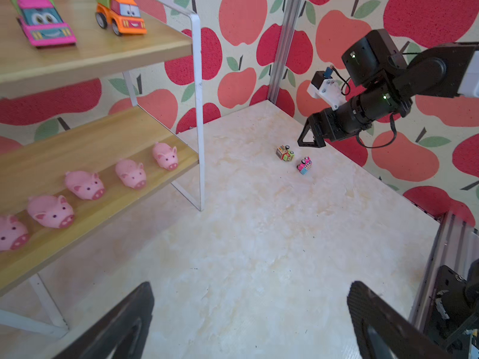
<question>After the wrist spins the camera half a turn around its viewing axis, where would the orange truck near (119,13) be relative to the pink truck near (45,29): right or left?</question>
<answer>left</answer>
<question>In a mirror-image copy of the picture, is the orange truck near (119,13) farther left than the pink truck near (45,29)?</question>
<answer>yes</answer>
